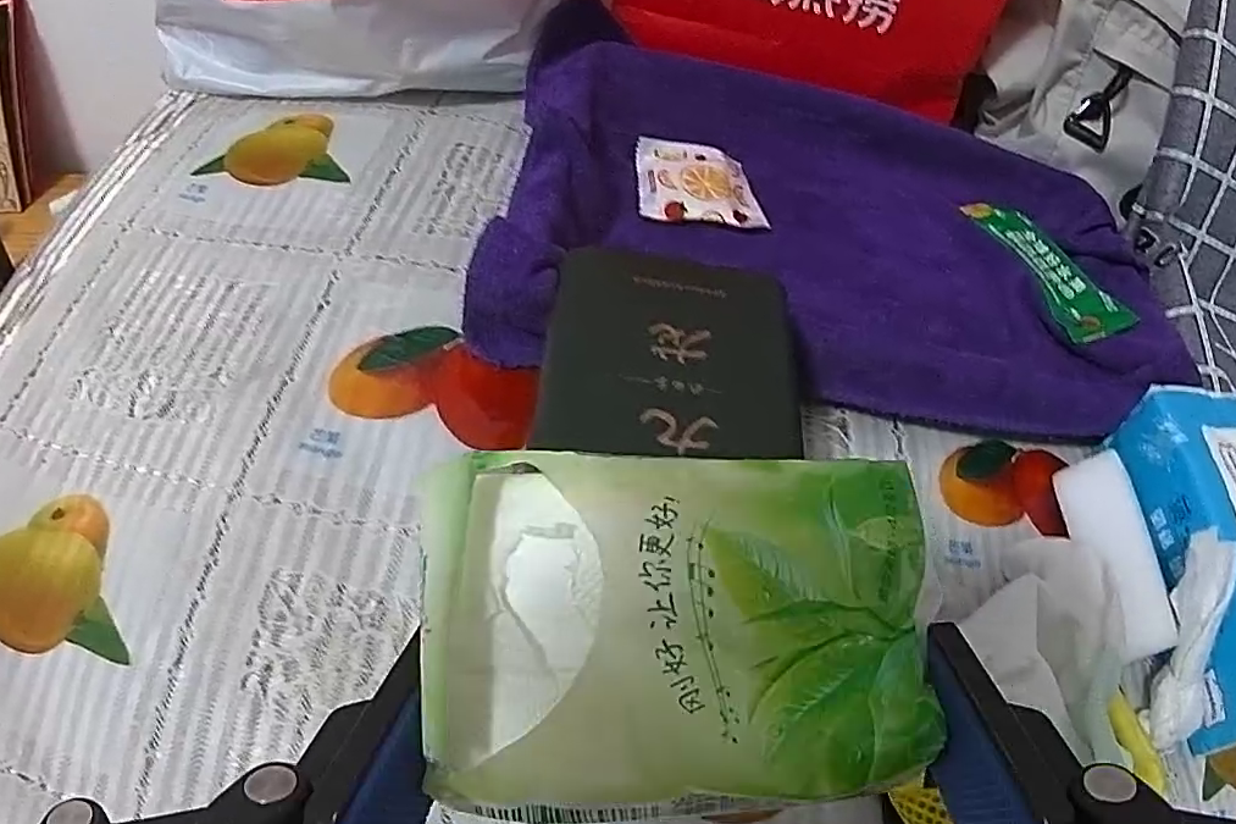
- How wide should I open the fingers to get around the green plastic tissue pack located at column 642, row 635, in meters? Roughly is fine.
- 0.05 meters
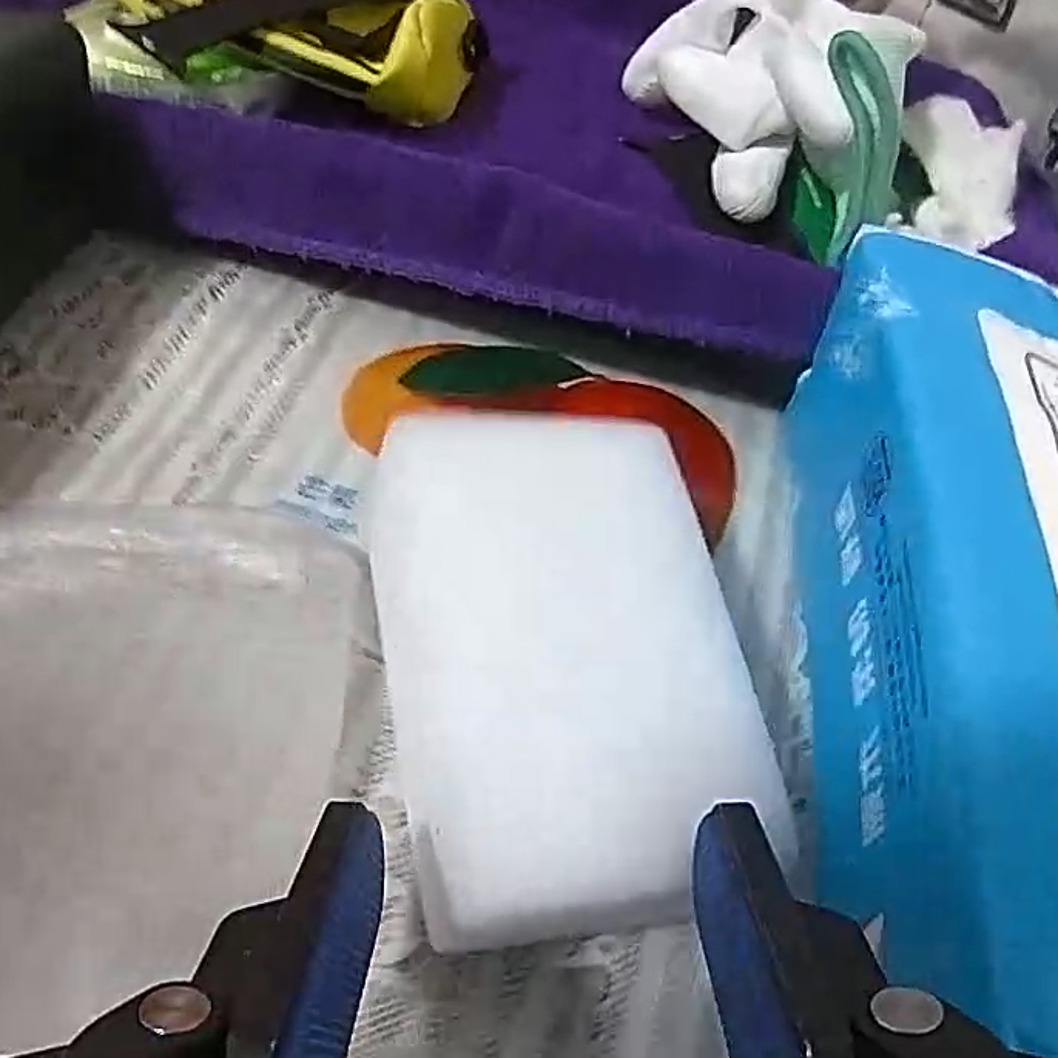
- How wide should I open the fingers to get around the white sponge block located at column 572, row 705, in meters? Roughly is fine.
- 0.05 meters
